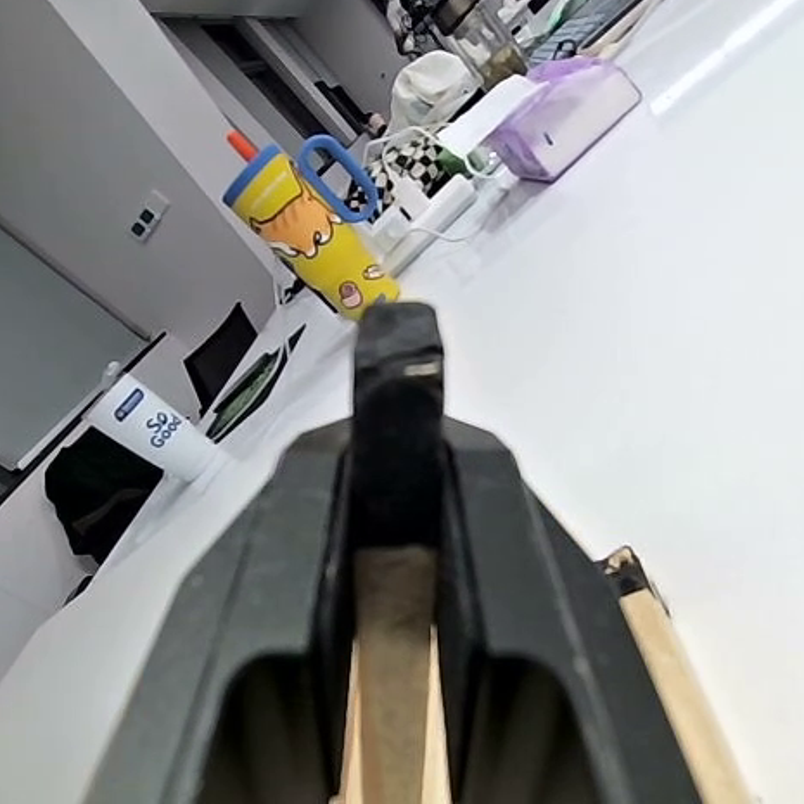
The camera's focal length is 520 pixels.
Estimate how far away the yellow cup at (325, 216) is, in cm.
53.1
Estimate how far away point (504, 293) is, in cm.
36.7
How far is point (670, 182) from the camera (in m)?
0.294
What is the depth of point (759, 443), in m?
0.150
